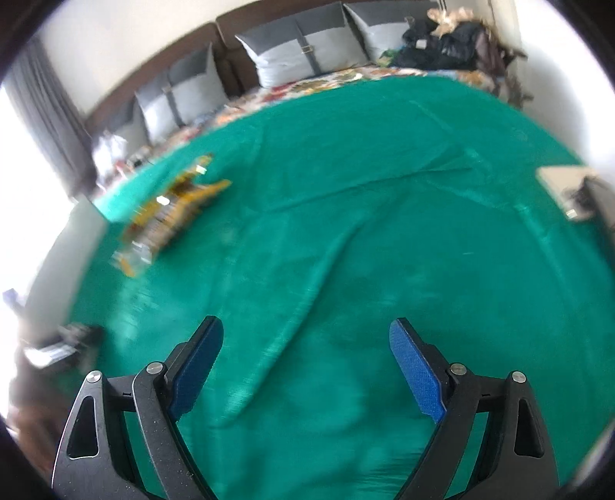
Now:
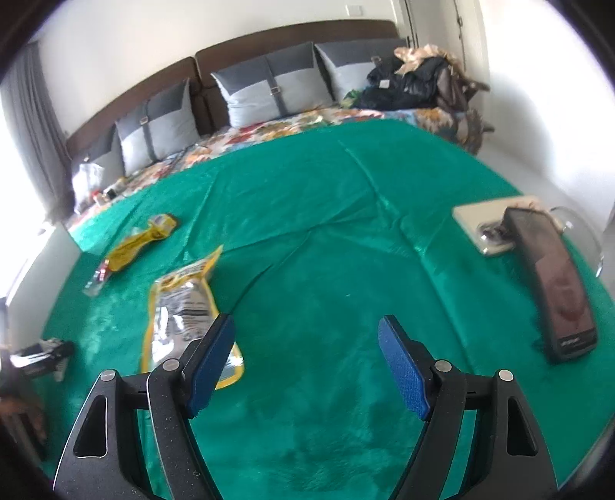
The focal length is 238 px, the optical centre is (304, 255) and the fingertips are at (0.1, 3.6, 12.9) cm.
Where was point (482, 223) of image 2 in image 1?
[565, 188]
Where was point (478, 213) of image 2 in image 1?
[561, 177]
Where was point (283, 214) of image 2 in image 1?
[362, 162]
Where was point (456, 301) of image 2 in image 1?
[563, 265]
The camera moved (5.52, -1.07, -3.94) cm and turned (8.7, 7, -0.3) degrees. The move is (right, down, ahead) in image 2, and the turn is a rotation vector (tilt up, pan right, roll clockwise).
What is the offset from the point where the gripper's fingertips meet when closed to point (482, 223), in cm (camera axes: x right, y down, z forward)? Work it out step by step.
Same point in image 1: (565, 188)
Lens distortion: too large to triangulate
Estimated depth ≈ 19.2 cm
Right of the camera ≈ 18.3 cm
Down from the camera ≈ -3.3 cm
Offset = (right, down, depth) − fingertips = (18.3, -3.3, 19.2) − (0.1, 3.6, 12.9) = (18.2, -6.9, 6.3) cm
Is that point where the fingertips would close? no
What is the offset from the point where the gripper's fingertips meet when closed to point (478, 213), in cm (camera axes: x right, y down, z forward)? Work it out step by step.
Same point in image 1: (561, 177)
Lens distortion: too large to triangulate
Estimated depth ≈ 20.3 cm
Right of the camera ≈ 18.8 cm
Down from the camera ≈ -4.5 cm
Offset = (right, down, depth) − fingertips = (18.8, -4.5, 20.3) − (0.1, 3.6, 12.9) = (18.7, -8.1, 7.4) cm
Is that point where the fingertips would close? no
